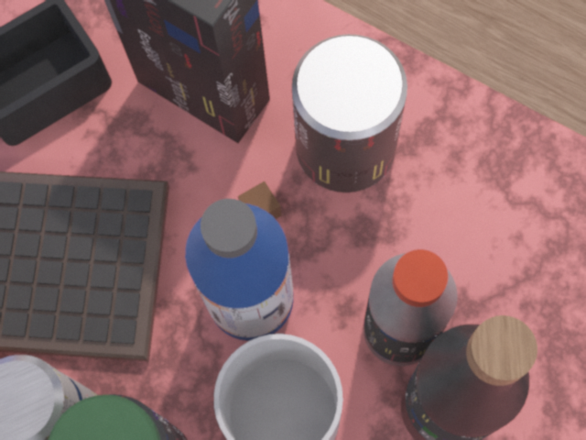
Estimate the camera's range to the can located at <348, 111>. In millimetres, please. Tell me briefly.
From where the picture was taken, the can located at <348, 111> is about 620 mm away.
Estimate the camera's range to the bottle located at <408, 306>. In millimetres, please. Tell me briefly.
From where the picture was taken, the bottle located at <408, 306> is about 559 mm away.
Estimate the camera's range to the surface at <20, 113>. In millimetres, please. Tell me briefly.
From where the picture was taken, the surface at <20, 113> is about 703 mm away.
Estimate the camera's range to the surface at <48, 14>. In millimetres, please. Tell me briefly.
From where the picture was taken, the surface at <48, 14> is about 727 mm away.
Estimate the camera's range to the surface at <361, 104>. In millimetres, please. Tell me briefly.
From where the picture was taken, the surface at <361, 104> is about 621 mm away.
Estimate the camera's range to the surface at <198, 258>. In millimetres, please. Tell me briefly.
From where the picture was taken, the surface at <198, 258> is about 563 mm away.
